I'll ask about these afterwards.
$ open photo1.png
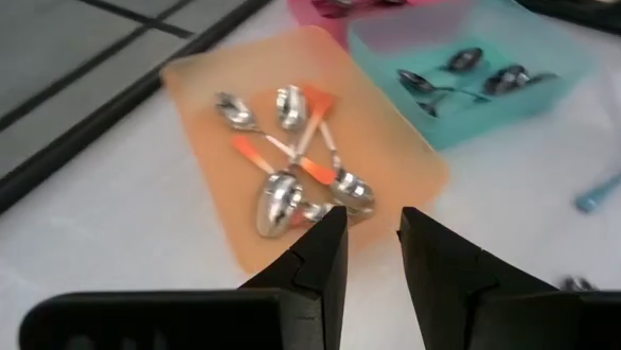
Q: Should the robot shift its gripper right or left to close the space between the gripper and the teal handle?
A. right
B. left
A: A
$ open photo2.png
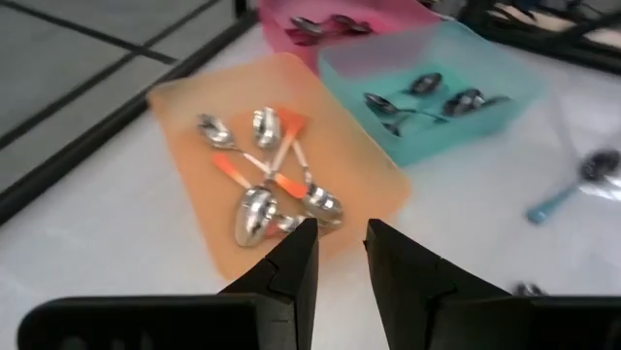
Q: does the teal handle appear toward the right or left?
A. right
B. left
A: A
